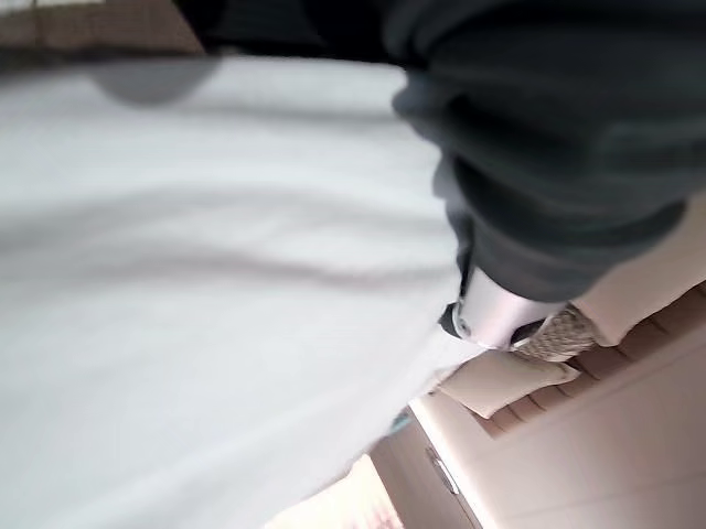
Comparing the point at (660, 347) with the point at (72, 51), the nearer to the camera is the point at (72, 51).
